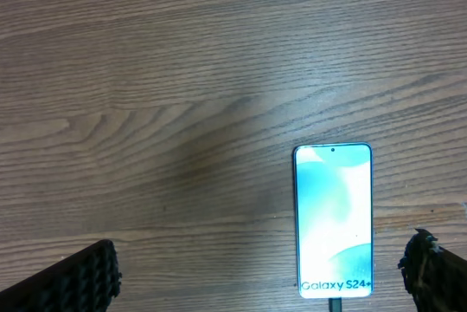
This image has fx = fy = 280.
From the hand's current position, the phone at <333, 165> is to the right.
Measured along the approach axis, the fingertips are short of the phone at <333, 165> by 0.170 meters.
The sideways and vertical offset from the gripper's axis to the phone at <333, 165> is 0.077 meters right and 0.056 meters down.
